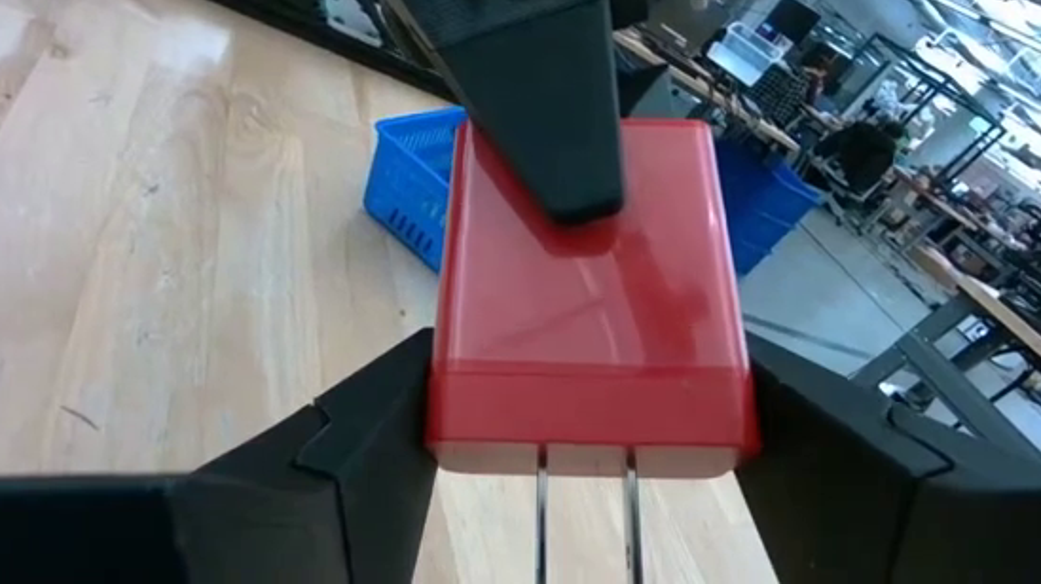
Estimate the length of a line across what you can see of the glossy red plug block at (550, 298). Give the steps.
True size: about 4.3 cm
Edges: (440, 298), (736, 298)
Size in the image = 736 - 440 = 296 px
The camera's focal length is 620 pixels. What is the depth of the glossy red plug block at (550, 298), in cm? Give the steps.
Distance from the camera = focal length * true size / size in the image = 620 * 4.3 / 296 = 9.0 cm
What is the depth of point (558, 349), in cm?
8.4
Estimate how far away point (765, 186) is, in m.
3.131
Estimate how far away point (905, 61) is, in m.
4.934
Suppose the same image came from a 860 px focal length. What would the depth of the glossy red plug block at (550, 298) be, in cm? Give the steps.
Distance from the camera = focal length * true size / size in the image = 860 * 4.3 / 296 = 12.5 cm
